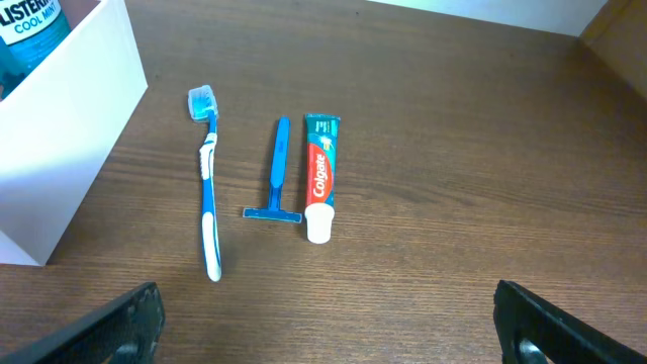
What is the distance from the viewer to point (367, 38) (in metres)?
0.471

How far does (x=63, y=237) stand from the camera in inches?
8.54

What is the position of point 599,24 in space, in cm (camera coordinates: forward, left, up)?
(59.3, -50.9, 28.4)

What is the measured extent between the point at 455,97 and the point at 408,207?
0.666ft

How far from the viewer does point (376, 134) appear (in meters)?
0.338

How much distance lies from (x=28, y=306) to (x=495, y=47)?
0.638m

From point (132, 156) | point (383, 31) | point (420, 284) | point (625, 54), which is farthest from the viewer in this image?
point (625, 54)

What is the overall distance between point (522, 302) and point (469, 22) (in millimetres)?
621

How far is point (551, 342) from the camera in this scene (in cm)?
7.1

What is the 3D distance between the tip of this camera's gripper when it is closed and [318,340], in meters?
0.127

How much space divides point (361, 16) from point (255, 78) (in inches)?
9.79

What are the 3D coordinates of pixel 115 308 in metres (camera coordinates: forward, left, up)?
(0.075, 0.047, -0.030)

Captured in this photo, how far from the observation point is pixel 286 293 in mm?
219

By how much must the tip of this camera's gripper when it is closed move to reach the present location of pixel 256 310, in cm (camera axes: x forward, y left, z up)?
(11.4, 4.1, -4.8)

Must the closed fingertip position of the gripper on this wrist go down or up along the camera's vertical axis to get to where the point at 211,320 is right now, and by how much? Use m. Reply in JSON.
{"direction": "down", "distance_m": 0.051}

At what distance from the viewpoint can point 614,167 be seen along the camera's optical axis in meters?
0.375

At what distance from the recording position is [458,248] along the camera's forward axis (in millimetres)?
266

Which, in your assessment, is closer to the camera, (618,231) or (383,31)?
(618,231)

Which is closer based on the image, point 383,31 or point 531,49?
point 383,31

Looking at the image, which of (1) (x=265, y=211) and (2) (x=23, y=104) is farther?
(1) (x=265, y=211)

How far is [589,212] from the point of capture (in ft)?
1.049

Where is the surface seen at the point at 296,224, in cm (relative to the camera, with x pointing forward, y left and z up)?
(25.4, 1.8, -3.4)

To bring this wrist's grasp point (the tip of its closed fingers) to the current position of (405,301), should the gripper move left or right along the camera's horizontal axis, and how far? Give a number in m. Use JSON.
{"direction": "right", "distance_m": 0.060}

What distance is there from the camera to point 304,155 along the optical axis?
30.3 centimetres

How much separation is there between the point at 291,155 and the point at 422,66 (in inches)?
10.11

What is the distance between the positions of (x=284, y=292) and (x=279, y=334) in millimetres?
26

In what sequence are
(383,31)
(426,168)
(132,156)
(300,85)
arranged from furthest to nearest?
(383,31), (300,85), (426,168), (132,156)
